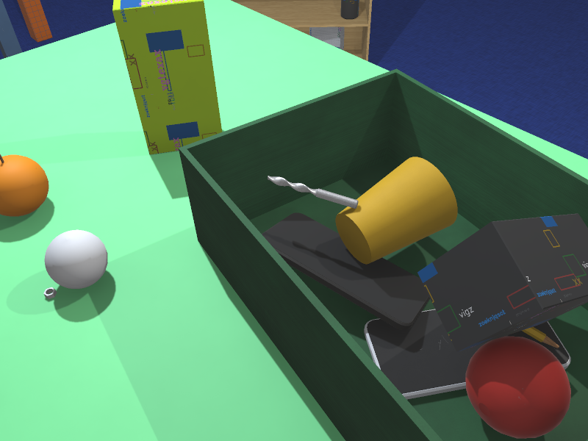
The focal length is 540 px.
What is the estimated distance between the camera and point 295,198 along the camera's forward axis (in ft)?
2.022

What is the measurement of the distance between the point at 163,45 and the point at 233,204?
0.267 m

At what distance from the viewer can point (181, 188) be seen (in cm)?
64.3

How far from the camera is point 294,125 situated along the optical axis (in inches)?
21.68

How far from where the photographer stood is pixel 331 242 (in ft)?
1.729

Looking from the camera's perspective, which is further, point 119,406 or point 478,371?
point 119,406

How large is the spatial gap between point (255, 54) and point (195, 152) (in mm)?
449

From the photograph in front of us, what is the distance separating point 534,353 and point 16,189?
518mm

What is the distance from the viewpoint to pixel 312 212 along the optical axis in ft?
1.972

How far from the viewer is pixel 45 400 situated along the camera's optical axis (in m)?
0.445

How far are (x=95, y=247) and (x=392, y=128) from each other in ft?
1.155

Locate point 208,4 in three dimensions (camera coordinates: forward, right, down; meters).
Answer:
(1.059, -0.167, -0.422)

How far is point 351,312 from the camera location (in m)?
0.498

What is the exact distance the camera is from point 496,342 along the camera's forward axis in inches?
15.65

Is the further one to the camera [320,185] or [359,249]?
[320,185]

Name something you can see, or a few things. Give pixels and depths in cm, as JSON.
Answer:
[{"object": "box", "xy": [509, 278], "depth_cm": 35.3}]

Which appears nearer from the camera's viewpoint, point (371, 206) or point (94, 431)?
point (94, 431)

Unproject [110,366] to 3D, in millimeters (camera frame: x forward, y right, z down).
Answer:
(467, -158, 126)
